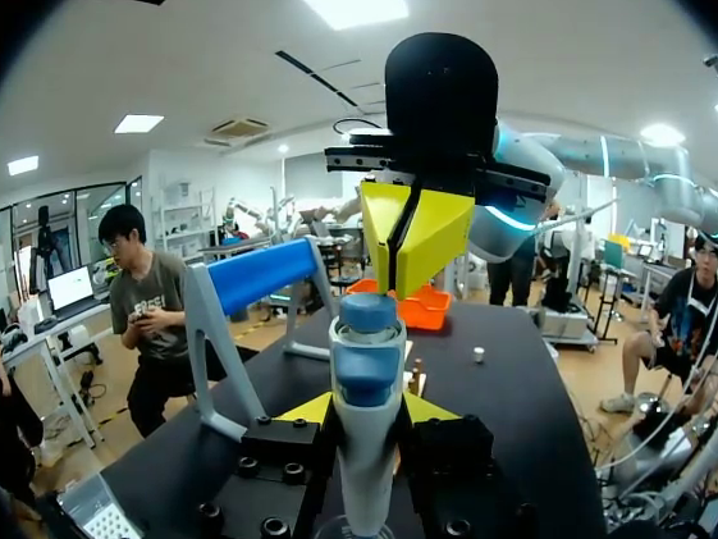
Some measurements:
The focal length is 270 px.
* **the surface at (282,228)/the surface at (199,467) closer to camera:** The surface at (199,467).
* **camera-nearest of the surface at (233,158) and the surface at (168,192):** The surface at (168,192).
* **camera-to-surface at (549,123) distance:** 2.77 m.
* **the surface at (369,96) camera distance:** 3.02 m.
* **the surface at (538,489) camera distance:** 0.20 m.
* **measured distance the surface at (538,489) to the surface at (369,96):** 3.79 m.
